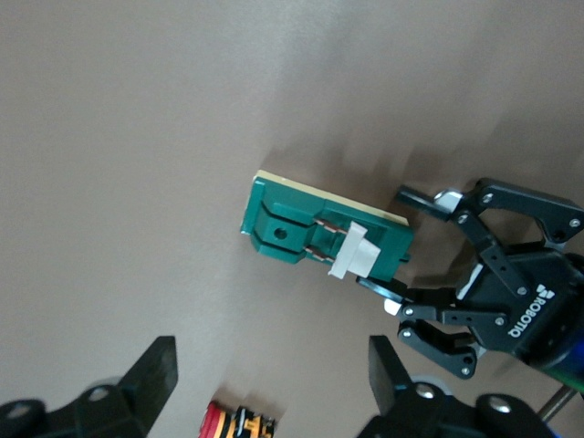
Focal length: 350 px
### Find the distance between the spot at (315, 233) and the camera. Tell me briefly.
Somewhere near 9.6 inches.

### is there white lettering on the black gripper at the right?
yes, there is.

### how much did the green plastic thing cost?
i can't tell its price from the photo.

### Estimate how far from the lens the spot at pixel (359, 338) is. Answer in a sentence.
The spot at pixel (359, 338) sits about 12.4 inches away.

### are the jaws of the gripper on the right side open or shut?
they're open, with a gap between the two fingers.

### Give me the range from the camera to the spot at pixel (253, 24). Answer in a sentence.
It's roughly 8.7 inches from the lens.

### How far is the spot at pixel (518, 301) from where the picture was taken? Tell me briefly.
Estimated at 8.6 inches.

